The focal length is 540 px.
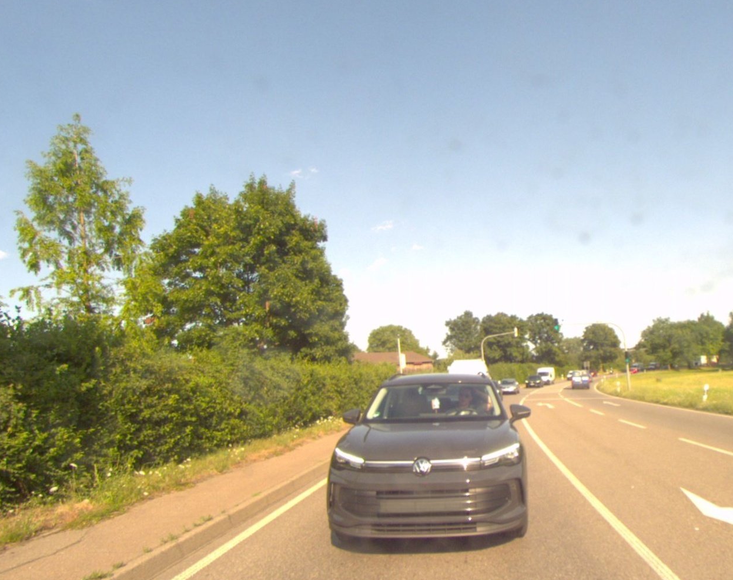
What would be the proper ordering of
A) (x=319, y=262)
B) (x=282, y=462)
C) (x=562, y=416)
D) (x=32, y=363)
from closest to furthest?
(x=32, y=363)
(x=282, y=462)
(x=562, y=416)
(x=319, y=262)

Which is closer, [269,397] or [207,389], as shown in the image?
[207,389]

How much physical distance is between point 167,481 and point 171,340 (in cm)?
1608

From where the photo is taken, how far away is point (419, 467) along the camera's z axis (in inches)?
168

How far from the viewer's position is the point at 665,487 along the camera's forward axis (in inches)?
266

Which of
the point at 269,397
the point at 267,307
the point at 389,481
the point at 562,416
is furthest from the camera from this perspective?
the point at 267,307

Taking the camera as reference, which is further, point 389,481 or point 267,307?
point 267,307

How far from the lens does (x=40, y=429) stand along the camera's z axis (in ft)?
23.4

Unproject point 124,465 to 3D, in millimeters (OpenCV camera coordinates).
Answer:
(-3422, 2601, 8260)

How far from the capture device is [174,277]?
27380 millimetres

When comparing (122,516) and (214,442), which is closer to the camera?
(122,516)

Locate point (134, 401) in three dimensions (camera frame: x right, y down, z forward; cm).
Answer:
(-345, 178, 887)

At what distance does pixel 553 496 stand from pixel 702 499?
1936 mm

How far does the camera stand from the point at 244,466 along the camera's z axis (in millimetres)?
10115

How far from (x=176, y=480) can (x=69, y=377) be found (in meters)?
2.01

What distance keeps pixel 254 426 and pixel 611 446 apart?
8379 millimetres

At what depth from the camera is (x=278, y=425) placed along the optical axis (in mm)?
14612

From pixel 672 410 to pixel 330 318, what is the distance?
15.5 m

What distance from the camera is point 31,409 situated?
7.40 m

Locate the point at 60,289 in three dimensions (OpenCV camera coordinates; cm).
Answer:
(-751, 19, 1552)

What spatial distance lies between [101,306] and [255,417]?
5.97m

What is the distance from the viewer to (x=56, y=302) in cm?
1602

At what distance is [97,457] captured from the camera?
7.92m
